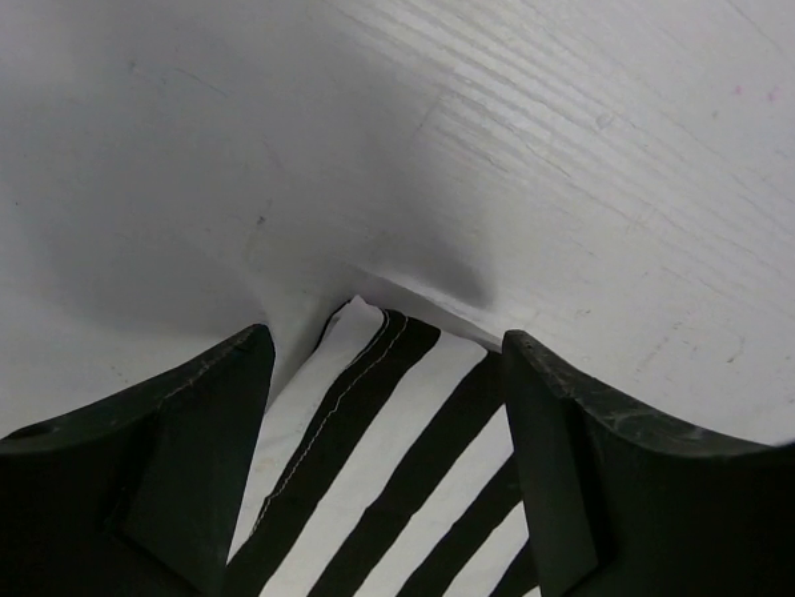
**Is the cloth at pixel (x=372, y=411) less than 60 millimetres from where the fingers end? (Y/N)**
Y.

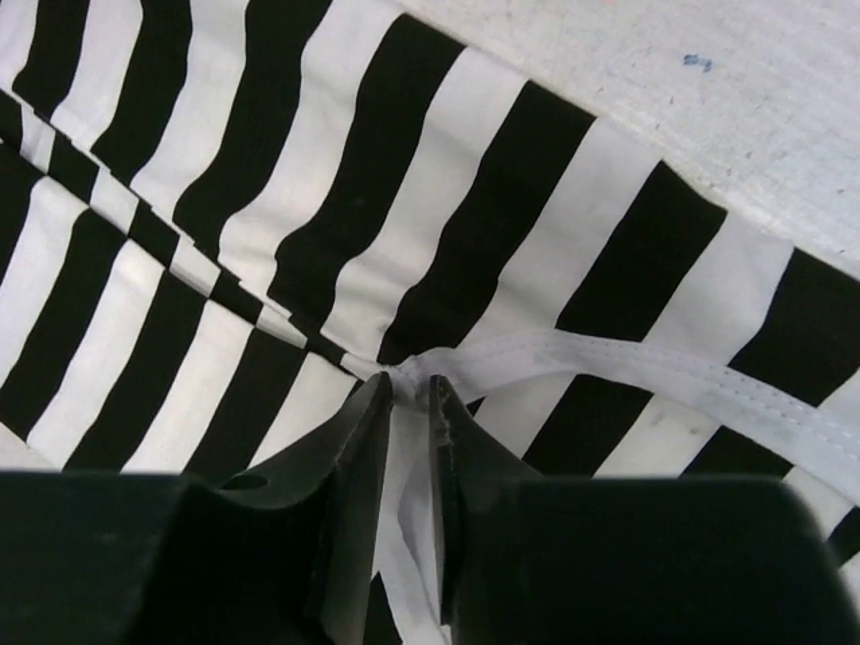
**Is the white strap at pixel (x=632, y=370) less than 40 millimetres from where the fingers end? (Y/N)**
N.

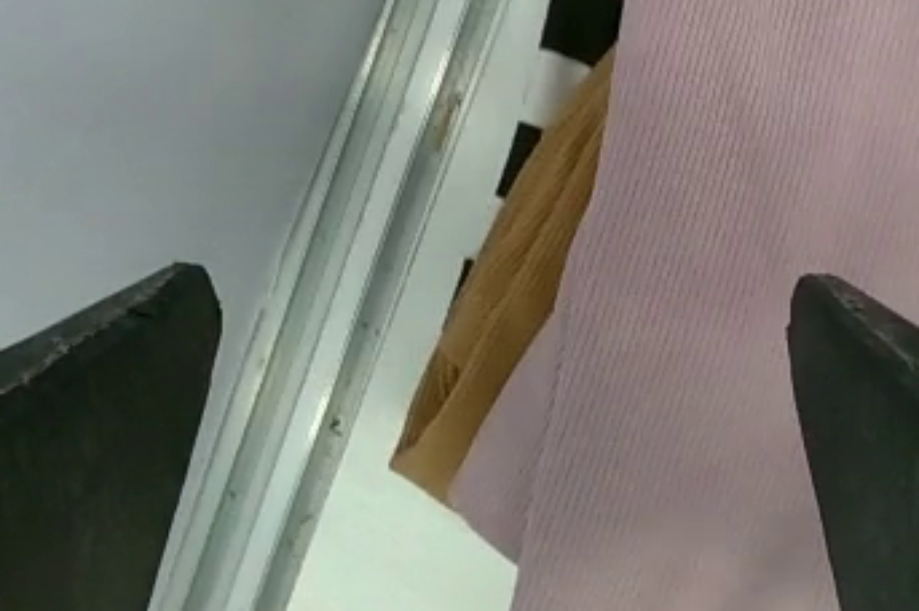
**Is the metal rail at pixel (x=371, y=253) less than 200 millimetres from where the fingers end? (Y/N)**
Y.

